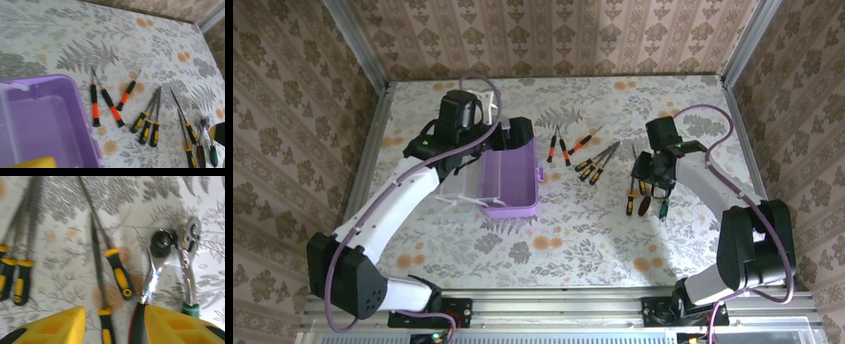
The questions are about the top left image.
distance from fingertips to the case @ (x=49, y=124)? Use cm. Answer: The fingertips are 25.8 centimeters from the case @ (x=49, y=124).
